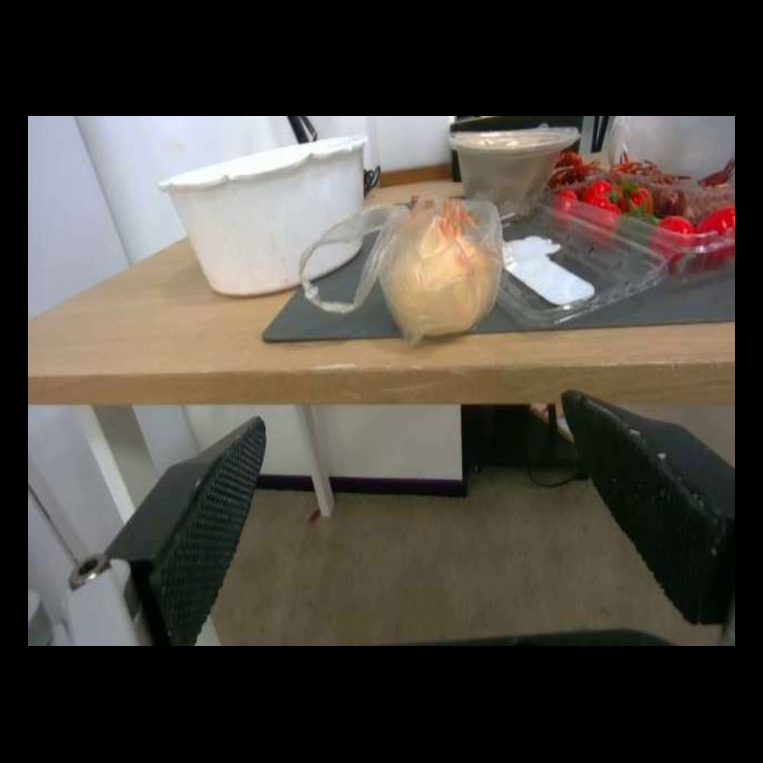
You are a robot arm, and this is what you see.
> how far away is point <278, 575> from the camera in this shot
97.0cm
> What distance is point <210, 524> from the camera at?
8.5cm
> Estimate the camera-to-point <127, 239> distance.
102.6cm
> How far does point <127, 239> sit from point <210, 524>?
121.9cm
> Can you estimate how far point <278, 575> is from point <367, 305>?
83.9cm
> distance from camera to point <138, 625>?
6.5cm
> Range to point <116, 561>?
6.6cm
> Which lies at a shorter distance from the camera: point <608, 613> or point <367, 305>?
Point <367, 305>
